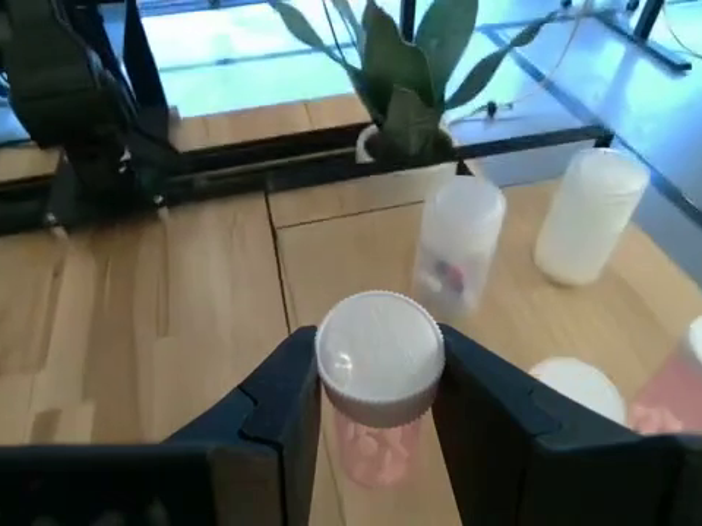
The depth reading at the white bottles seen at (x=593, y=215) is 20.9 cm.
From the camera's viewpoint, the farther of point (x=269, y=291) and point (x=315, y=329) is point (x=269, y=291).
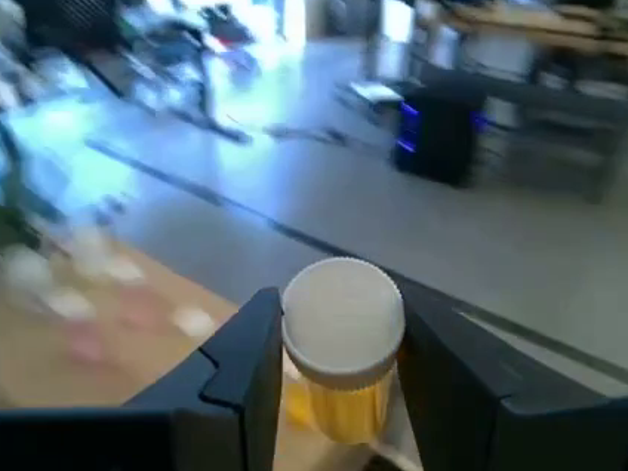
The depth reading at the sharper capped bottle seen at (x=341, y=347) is 9.1 cm.
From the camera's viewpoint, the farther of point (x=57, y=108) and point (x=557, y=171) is point (x=57, y=108).
